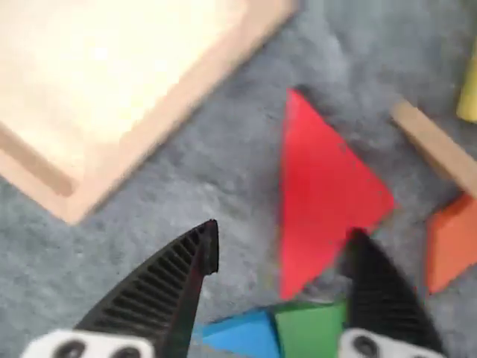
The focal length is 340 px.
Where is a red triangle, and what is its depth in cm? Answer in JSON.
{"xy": [333, 195], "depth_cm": 14.4}
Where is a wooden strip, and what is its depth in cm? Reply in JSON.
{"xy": [429, 138], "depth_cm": 12.8}
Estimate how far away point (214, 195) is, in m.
0.15
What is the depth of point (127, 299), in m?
0.09
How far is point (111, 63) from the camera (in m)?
0.13
